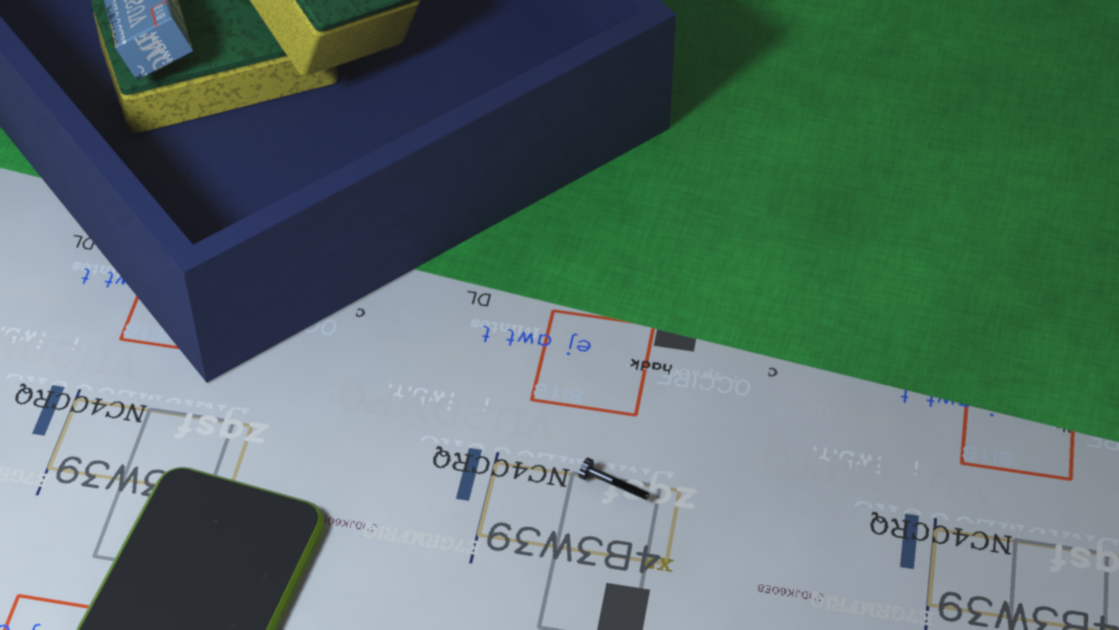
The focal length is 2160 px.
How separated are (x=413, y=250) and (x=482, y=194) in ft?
0.13

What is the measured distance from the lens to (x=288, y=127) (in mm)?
1045

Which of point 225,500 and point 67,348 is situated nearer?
point 225,500

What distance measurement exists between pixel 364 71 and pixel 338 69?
1.3cm

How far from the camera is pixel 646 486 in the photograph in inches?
36.11

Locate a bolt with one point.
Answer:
[609, 479]

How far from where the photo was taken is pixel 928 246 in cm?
100.1

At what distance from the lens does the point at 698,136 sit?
104.5 centimetres

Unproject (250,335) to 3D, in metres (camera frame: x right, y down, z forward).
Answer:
(-0.135, 0.009, 0.948)

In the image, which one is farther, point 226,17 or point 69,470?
point 226,17

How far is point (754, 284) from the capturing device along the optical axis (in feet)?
3.24

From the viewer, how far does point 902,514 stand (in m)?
0.91

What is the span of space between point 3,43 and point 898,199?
41.9cm

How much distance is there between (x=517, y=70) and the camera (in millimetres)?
1070

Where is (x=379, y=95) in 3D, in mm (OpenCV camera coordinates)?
(-88, -107, 1059)

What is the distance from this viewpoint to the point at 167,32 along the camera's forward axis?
38.93 inches

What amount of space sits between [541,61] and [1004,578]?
35.5 cm

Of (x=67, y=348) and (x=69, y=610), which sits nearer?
(x=69, y=610)
